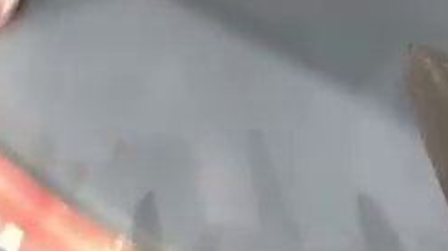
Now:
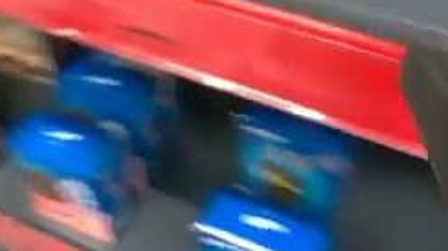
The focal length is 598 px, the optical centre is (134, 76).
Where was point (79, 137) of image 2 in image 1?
out of view
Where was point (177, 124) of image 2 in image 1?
hidden
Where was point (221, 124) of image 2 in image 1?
hidden
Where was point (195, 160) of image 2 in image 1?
out of view
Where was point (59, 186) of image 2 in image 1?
out of view
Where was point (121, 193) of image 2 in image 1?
out of view
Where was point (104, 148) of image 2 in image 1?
out of view
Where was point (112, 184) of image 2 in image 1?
out of view
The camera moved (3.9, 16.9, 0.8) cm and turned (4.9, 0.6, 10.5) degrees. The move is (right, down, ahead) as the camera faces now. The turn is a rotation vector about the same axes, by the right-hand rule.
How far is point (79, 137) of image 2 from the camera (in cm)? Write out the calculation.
Match in image 1: out of view, so can't triangulate
Depth by eye ≈ 53.0 cm
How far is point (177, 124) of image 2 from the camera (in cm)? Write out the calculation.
Match in image 1: hidden, so can't triangulate
Depth by eye ≈ 67.2 cm
